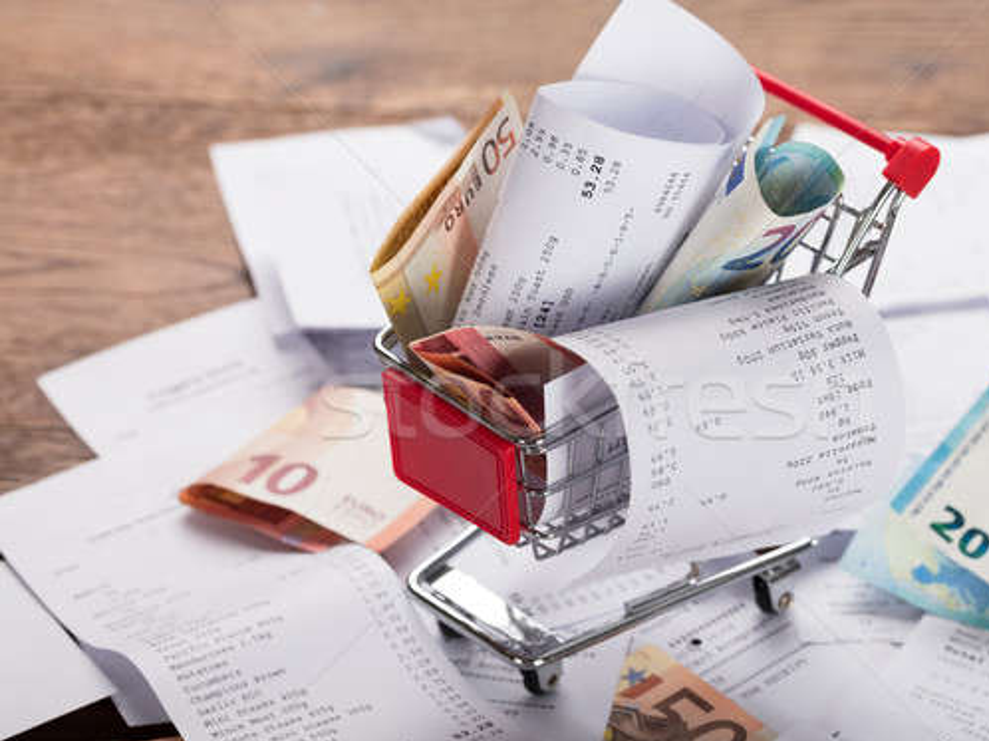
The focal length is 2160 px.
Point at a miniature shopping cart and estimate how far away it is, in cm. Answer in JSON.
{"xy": [596, 453], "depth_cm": 44.5}
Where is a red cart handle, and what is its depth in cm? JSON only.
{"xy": [894, 149], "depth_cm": 44.3}
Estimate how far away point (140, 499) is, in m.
0.541
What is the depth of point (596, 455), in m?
0.445
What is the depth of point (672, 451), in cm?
42.7
